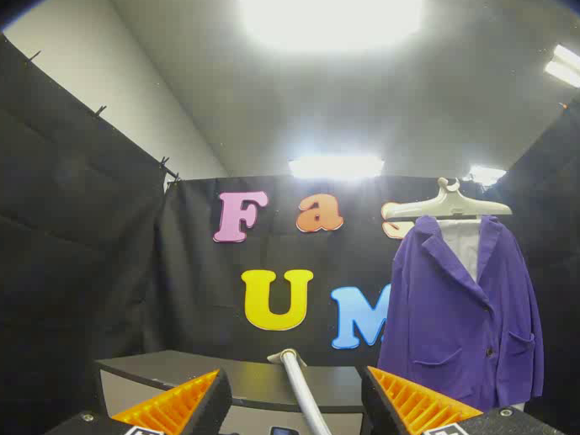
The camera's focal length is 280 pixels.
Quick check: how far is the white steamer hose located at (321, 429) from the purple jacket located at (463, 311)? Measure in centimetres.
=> Roughly 43.8 cm.
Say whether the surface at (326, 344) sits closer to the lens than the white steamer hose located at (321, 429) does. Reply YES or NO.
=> NO.
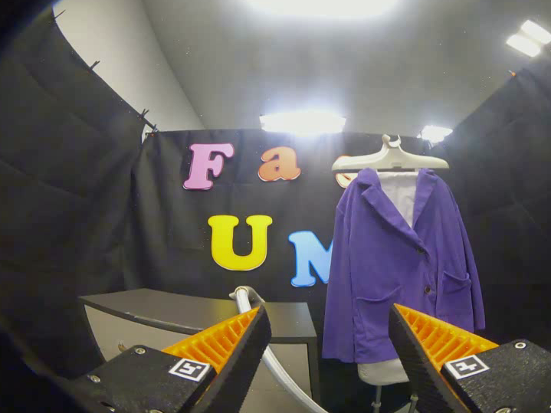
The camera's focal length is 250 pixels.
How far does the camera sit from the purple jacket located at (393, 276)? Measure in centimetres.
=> Roughly 55.3 cm.
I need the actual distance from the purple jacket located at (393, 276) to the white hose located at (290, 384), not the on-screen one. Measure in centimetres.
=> Roughly 40.0 cm.
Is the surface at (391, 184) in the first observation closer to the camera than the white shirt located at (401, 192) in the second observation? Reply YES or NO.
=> NO.
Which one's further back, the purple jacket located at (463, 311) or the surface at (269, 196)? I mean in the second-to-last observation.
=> The surface at (269, 196).
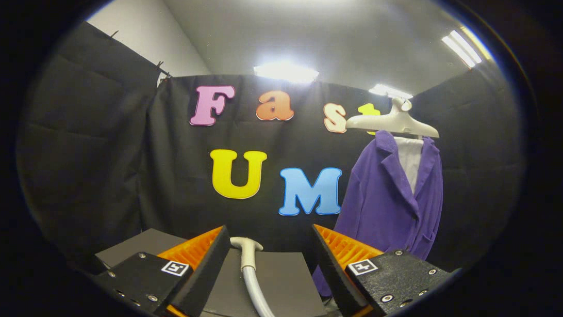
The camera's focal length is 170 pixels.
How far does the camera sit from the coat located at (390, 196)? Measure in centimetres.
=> Roughly 36.2 cm.
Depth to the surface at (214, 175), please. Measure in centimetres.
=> Roughly 89.0 cm.
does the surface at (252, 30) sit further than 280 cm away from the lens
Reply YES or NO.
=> NO.
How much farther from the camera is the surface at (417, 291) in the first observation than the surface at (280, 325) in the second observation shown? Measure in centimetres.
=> 11.5 cm.
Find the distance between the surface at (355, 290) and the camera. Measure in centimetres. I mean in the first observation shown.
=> Roughly 114.9 cm.
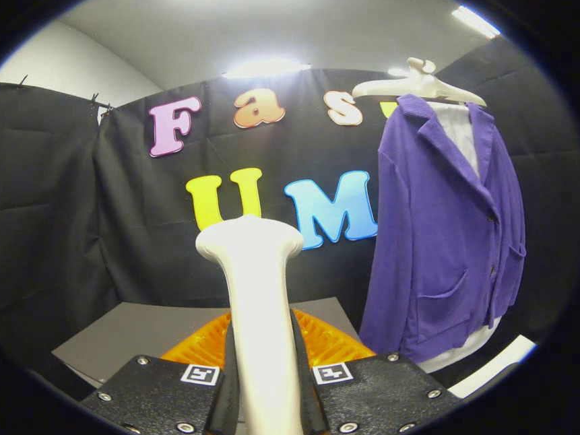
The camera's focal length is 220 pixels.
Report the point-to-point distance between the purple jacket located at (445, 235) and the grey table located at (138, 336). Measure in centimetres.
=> Roughly 57.8 cm.
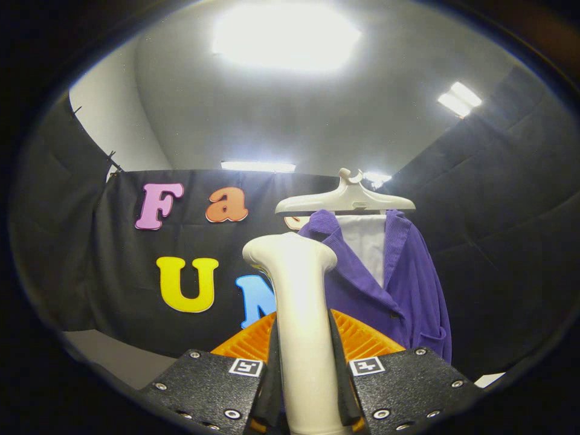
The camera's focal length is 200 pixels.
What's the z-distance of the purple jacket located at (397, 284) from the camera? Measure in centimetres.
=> Roughly 34.0 cm.
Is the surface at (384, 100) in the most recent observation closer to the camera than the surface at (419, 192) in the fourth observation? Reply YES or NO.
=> NO.
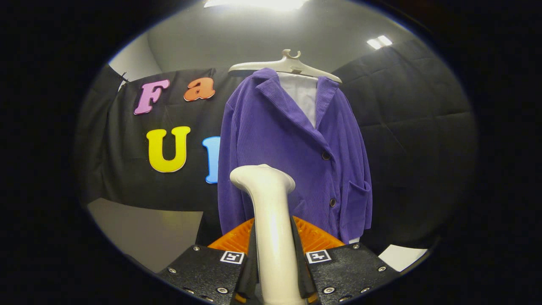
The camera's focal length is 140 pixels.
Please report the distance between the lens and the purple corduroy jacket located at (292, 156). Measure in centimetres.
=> Roughly 28.3 cm.
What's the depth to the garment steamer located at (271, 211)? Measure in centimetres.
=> Roughly 11.4 cm.
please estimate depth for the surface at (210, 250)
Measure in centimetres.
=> Roughly 5.7 cm.
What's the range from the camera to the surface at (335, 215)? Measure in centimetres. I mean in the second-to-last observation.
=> Roughly 43.0 cm.
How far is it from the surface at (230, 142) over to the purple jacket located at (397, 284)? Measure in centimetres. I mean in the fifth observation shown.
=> Roughly 262.9 cm.
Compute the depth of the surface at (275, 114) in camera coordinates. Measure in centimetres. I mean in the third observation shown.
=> Roughly 103.6 cm.
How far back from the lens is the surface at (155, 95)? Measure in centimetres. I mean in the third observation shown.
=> Roughly 81.9 cm.
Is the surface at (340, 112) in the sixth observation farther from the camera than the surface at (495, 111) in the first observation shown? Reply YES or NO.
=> NO.
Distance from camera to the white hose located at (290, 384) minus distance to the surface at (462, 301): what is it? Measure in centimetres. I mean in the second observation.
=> Roughly -17.7 cm.
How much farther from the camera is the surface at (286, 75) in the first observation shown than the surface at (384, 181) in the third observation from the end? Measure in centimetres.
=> 161.2 cm.
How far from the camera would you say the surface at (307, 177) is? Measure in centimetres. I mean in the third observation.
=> Roughly 96.0 cm.
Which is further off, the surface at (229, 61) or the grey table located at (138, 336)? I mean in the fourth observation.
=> The surface at (229, 61).
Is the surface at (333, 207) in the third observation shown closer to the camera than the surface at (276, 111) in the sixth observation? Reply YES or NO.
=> NO.
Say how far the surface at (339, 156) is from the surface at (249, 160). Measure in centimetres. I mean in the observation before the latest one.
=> Roughly 139.1 cm.
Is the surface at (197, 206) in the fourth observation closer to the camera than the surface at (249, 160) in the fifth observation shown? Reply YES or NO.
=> YES.
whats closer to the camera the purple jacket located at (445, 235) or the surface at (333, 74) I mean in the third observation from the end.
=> The purple jacket located at (445, 235).
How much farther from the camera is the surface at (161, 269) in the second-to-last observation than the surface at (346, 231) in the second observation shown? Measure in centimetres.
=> 14.9 cm.
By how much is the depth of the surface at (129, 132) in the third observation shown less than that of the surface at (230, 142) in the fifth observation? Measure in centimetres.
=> 173.8 cm.
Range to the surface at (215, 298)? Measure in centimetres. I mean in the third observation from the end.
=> Roughly 82.1 cm.
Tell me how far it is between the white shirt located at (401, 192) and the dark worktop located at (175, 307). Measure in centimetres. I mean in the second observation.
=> Roughly 70.1 cm.
